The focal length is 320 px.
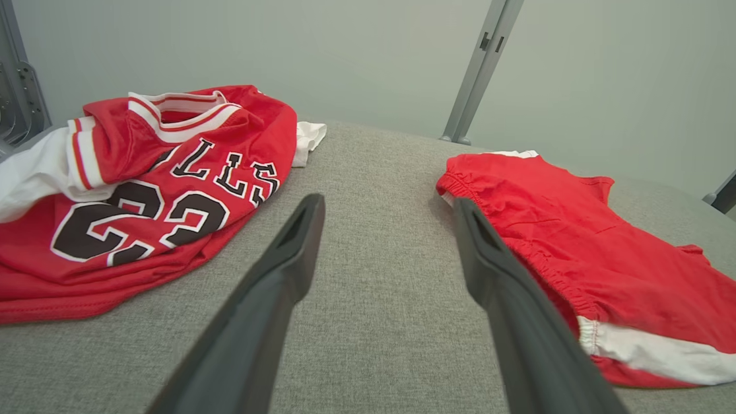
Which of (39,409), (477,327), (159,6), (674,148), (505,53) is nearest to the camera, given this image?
(39,409)

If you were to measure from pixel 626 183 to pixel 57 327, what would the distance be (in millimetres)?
698

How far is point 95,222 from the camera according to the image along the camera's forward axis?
0.203m

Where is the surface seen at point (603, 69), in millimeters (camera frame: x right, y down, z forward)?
(566, -331, 722)

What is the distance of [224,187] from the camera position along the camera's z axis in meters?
0.252

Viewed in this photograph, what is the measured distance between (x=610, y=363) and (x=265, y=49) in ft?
2.413

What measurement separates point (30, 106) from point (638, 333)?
111.0cm

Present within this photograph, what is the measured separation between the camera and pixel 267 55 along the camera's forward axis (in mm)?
670

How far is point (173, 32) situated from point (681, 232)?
3.059ft

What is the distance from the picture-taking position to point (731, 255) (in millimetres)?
391

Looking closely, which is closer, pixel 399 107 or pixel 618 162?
pixel 399 107

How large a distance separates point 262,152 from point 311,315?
0.159 m

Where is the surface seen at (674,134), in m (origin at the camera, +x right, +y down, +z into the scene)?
(0.866, -0.204, 0.840)

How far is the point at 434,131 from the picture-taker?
798mm

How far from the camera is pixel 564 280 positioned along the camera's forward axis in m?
0.232

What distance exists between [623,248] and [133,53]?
0.904 meters

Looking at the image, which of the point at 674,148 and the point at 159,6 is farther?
the point at 674,148

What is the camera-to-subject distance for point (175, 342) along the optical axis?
0.600ft

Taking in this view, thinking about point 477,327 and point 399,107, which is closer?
point 477,327

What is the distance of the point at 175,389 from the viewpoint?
0.056 m

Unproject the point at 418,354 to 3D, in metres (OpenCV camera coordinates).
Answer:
(0.032, 0.093, 0.206)

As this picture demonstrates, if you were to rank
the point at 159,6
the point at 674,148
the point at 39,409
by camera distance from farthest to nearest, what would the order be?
1. the point at 674,148
2. the point at 159,6
3. the point at 39,409

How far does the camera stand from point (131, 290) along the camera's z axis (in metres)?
0.189
